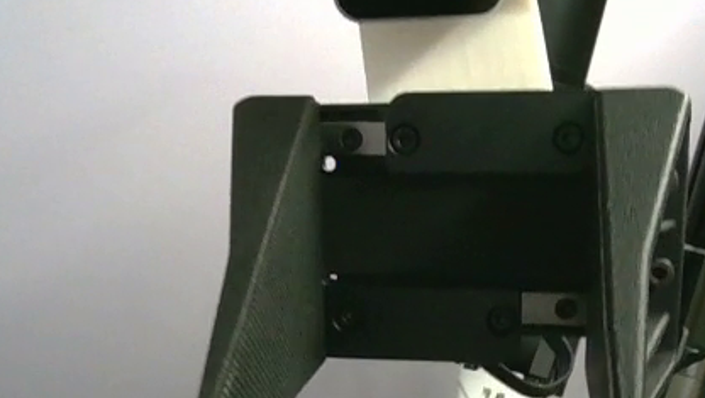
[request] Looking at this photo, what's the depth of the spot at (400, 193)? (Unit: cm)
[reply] The spot at (400, 193) appears at a camera distance of 17.0 centimeters.
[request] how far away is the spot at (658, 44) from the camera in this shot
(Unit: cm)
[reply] Looking through the camera, the spot at (658, 44) is about 72.2 centimeters away.
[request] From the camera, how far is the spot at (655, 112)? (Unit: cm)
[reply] The spot at (655, 112) sits 14.9 centimeters from the camera.
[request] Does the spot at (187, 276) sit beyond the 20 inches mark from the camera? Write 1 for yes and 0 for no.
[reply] 1
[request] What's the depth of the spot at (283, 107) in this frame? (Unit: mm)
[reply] Measured from the camera, the spot at (283, 107) is 168 millimeters away.
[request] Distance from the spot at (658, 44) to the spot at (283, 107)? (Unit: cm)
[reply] Measured in 3D, the distance from the spot at (283, 107) to the spot at (658, 44) is 65.2 centimeters.
